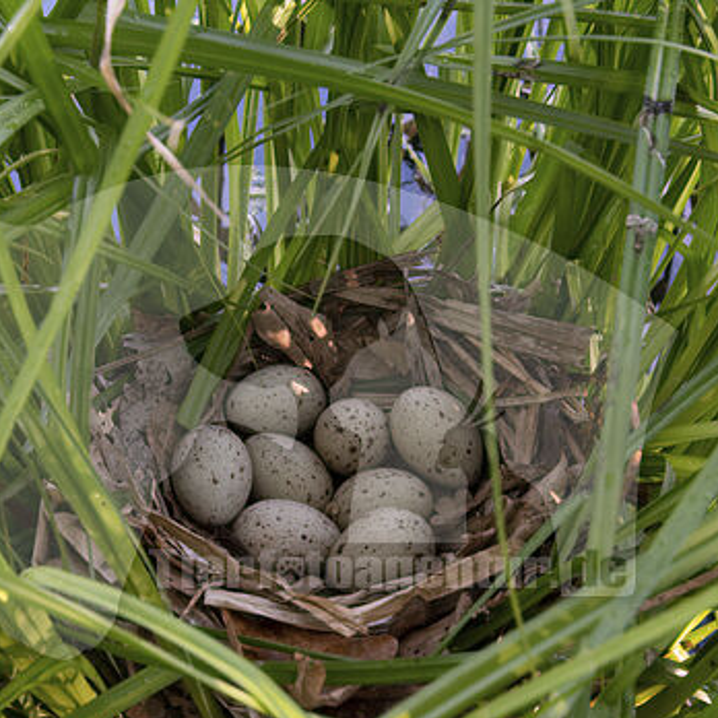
Operator: What is the Euclidean distance between the clutch of eggs seen at (312, 469) and the speckled egg seen at (285, 537)? (Unit: centimetres)
Robot: 5.0
Operator: What distance is the white egg with brown spots seen at (380, 549) from the camera at? (Unit: centimetres)
Robot: 42.1
Operator: Quick one: is the white egg with brown spots seen at (380, 549) under 4 cm wide?
Robot: yes
Operator: Quick check: width of the speckled egg seen at (285, 537)? (Unit: centimetres)
Robot: 2.9
Operator: Can u tell how long the clutch of eggs is
(Unit: centimetres)
Robot: 12.2
Operator: Estimate the physical length of the white egg with brown spots seen at (380, 549) from the picture. (Unit: centimetres)
Robot: 4.2
